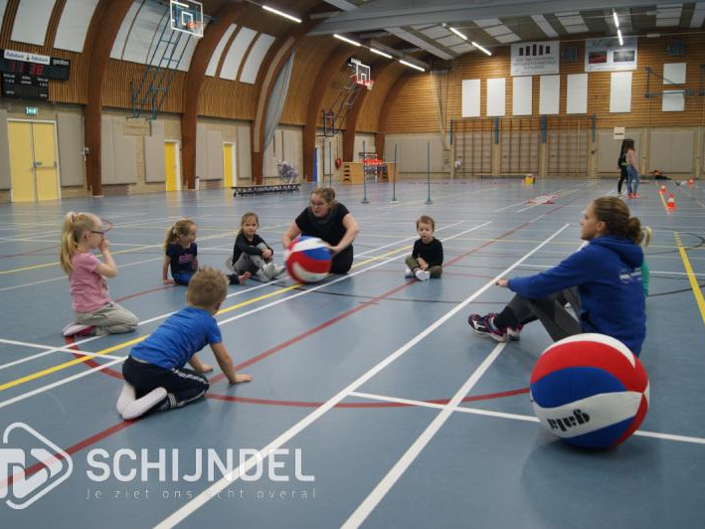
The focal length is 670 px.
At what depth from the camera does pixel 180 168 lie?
35239 mm

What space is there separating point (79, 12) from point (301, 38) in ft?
44.4

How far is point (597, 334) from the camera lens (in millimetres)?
3707

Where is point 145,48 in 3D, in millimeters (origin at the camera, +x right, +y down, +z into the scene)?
(-9385, -9812, 30268)

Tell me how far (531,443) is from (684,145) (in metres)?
47.4

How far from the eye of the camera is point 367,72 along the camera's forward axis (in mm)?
44166

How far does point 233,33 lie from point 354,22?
6.32 metres

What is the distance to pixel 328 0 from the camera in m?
32.1

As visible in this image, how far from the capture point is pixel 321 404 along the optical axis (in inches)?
165

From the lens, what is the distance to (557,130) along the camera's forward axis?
159 feet

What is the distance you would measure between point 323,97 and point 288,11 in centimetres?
1093

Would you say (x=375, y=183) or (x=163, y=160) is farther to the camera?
(x=375, y=183)

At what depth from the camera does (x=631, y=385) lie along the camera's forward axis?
3.43 m

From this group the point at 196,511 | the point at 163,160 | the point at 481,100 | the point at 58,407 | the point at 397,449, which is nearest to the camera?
the point at 196,511

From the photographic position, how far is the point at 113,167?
30443mm

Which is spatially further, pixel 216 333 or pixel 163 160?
pixel 163 160

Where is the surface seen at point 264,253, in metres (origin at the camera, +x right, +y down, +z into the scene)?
(-1.11, -0.14, 8.41)

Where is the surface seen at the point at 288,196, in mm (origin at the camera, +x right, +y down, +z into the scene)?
(-2761, -2953, 28978)

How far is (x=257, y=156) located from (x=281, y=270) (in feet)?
104

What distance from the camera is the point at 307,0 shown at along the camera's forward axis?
3364 centimetres

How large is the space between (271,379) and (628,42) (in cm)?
4700

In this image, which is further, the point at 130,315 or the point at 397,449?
the point at 130,315

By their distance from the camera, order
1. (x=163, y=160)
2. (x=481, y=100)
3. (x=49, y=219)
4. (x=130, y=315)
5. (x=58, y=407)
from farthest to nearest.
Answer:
(x=481, y=100), (x=163, y=160), (x=49, y=219), (x=130, y=315), (x=58, y=407)
